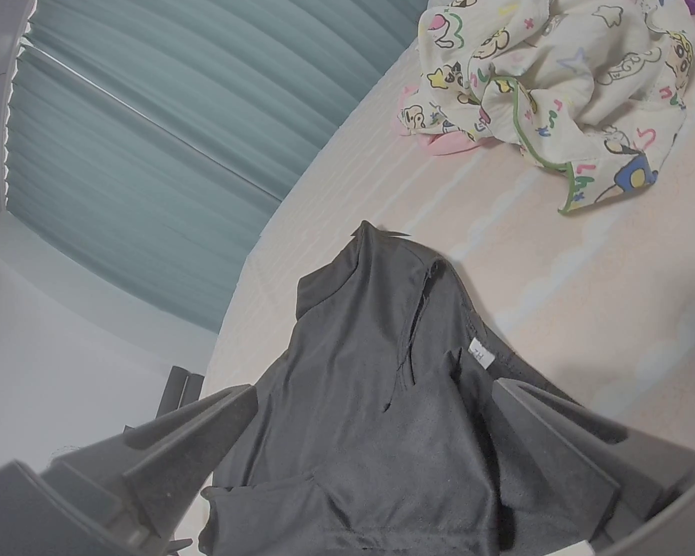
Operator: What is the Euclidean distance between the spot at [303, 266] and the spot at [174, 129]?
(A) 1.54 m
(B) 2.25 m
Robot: A
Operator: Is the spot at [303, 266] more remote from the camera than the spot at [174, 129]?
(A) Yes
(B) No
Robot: B
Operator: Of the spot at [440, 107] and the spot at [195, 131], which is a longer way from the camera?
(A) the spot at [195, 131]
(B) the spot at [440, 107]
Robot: A
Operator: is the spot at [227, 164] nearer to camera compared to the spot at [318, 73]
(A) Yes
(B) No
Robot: B
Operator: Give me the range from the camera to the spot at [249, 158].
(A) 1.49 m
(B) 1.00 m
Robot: A
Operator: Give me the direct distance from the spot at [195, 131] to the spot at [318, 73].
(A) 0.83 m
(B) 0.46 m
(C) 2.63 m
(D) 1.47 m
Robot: A
